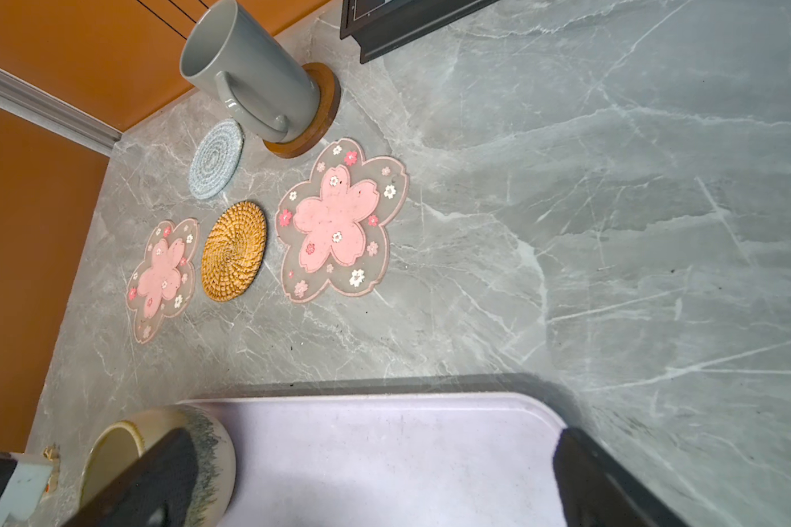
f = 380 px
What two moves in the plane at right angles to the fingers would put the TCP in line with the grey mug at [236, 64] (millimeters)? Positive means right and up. (-123, 60)
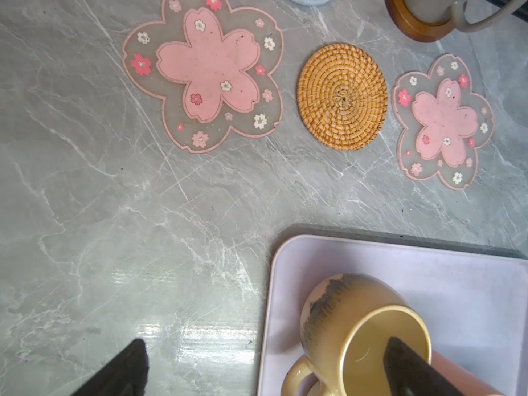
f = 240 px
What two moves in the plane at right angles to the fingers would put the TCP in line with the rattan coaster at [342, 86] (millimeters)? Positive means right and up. (81, 84)
